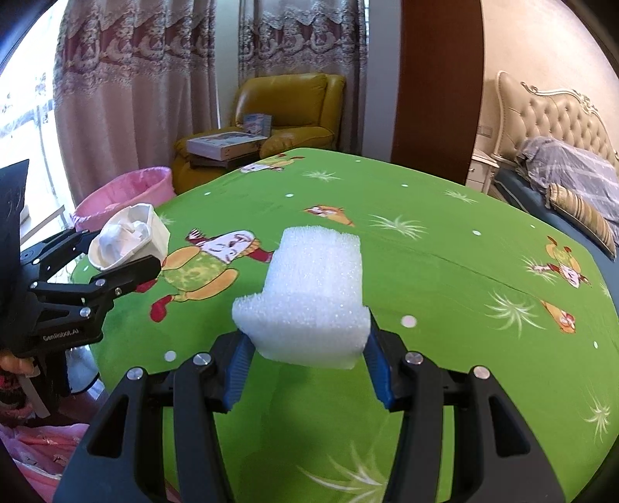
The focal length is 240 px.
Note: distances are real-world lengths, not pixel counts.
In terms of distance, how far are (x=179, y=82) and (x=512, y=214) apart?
1813 mm

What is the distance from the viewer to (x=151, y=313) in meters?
0.176

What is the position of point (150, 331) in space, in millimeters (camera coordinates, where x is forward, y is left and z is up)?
(162, 134, -65)

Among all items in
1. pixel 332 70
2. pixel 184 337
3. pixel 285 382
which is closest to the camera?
pixel 285 382

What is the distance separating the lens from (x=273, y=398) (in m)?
0.128

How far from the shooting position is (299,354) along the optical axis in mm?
99

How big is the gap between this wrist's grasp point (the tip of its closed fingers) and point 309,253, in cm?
3.7

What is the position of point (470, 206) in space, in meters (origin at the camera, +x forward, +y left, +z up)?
(0.338, -0.279, 0.084)

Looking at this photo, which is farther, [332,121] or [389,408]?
[332,121]

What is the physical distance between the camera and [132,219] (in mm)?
160

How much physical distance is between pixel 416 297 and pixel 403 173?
1.098 ft

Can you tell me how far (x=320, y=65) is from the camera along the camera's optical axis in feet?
4.589

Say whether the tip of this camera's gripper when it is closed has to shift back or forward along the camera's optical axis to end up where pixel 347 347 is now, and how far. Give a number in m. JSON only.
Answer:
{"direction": "back", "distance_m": 0.036}

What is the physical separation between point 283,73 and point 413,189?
1.828m

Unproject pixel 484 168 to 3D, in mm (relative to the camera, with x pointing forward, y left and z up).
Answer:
(1213, -1181, 582)

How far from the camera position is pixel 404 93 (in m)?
0.570

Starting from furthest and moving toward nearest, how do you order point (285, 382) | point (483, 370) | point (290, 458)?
point (285, 382) > point (290, 458) > point (483, 370)

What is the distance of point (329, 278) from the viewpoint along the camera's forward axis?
0.385 feet

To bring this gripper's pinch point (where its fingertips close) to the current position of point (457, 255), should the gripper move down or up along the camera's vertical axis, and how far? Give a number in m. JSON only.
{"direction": "up", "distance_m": 0.035}

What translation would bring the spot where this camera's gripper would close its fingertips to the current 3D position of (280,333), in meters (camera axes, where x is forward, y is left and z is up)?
(-0.039, 0.013, 0.005)

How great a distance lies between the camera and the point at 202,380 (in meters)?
0.065

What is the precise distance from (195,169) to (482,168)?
1806mm

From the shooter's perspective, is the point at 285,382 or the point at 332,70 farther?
the point at 332,70

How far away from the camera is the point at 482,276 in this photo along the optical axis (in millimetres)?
205

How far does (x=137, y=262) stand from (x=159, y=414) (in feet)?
0.346

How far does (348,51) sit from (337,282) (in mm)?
1869

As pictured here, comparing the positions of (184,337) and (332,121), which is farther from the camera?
(332,121)
